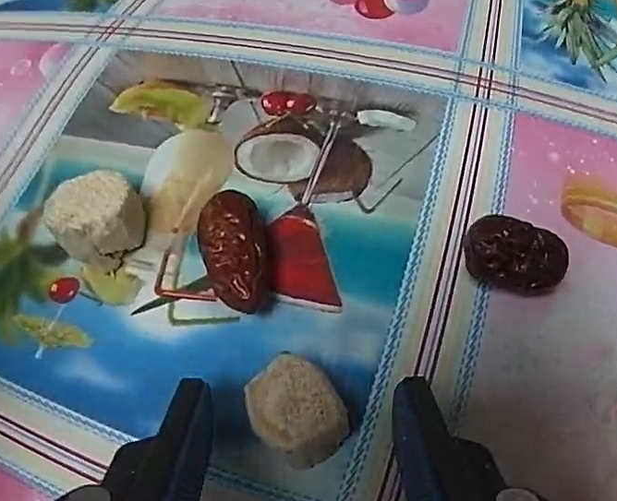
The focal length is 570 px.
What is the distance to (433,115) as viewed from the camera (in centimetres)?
17.1

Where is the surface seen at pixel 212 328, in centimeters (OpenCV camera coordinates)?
(-2.4, 1.9, 13.9)

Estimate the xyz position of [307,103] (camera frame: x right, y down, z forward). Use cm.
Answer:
(0.0, -4.7, 17.7)

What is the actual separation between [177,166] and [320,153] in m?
0.043

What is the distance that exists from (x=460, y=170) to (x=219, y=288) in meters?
0.077

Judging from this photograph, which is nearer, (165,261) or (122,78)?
(165,261)

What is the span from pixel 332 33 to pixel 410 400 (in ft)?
0.461

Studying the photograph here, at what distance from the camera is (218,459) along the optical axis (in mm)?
122

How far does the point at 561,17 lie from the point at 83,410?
0.716ft

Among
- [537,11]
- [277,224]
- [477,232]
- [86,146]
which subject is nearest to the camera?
[477,232]

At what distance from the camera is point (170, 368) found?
134 mm

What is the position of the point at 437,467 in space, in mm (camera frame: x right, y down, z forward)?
(21, 36, 87)

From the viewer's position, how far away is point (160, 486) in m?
0.082

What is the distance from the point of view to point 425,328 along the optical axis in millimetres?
136

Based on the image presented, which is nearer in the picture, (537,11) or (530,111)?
(530,111)

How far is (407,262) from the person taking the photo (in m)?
0.146

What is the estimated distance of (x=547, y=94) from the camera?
0.175 meters

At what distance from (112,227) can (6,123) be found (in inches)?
3.39

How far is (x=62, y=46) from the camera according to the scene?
20.6cm

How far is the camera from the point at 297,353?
135 mm

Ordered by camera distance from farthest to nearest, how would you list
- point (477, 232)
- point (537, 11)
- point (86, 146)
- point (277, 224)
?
point (537, 11), point (86, 146), point (277, 224), point (477, 232)

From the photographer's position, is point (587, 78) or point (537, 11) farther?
point (537, 11)

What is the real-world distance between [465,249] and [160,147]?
98 mm
